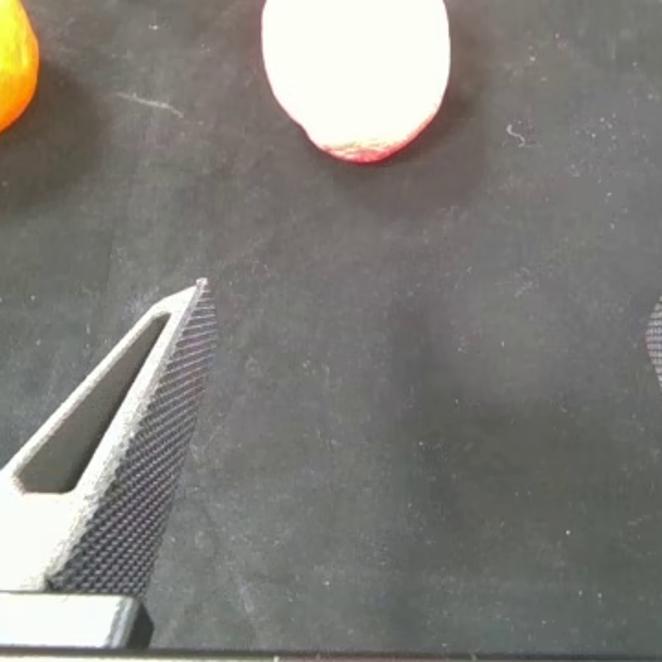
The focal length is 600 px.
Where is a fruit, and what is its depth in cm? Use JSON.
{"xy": [357, 52], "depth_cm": 20.2}
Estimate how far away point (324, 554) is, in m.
0.191
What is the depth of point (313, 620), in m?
0.184
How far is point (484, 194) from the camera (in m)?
0.238
